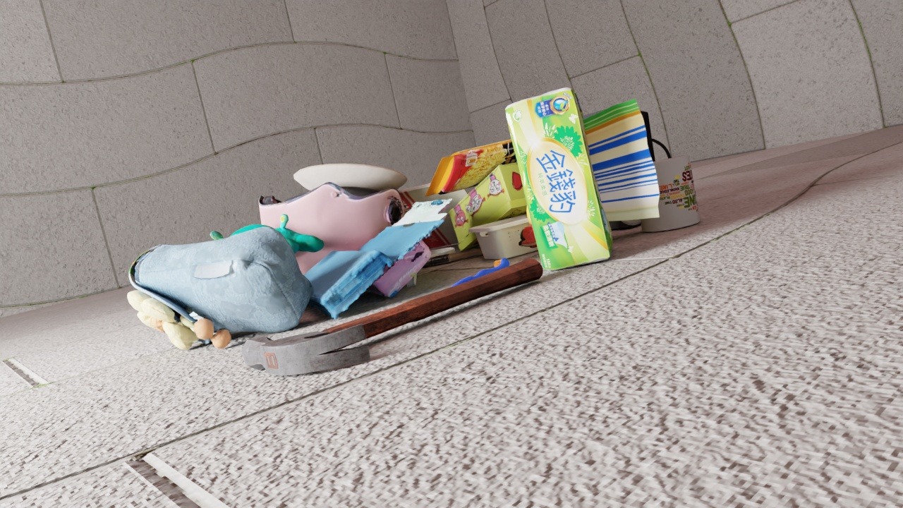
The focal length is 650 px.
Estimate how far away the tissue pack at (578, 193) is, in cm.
73.7
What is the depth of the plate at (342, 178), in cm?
108.9
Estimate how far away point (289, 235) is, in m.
0.885
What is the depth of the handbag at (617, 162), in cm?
102.8
